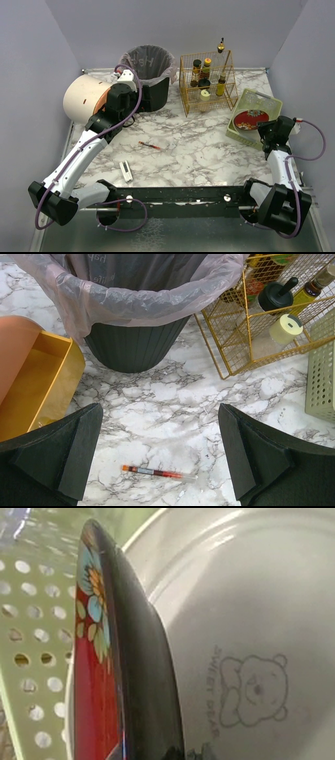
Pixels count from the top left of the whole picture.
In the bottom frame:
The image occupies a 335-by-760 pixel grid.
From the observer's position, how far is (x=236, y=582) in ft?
0.816

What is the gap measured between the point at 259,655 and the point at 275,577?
36mm

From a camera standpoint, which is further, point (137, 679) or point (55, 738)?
point (55, 738)

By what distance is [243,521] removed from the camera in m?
0.248

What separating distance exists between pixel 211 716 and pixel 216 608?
0.053 m

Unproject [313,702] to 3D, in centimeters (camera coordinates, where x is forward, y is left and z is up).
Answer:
(21.3, -6.2, -2.9)

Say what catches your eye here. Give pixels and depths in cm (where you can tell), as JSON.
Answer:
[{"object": "white plate", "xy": [330, 698], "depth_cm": 20.8}, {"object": "red plate", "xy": [107, 672]}]

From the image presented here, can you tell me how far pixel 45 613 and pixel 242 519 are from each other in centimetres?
12.5

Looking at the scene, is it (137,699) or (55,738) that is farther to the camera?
(55,738)

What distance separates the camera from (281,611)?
23.1 cm

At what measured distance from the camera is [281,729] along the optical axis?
22.0 cm

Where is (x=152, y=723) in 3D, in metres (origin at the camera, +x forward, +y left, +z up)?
(0.121, 0.003, -0.021)

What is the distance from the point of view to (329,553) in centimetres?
22.0

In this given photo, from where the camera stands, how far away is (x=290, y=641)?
0.226 m

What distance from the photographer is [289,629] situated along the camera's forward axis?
0.747ft

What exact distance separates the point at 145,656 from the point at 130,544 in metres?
0.156

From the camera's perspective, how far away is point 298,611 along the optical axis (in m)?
0.226
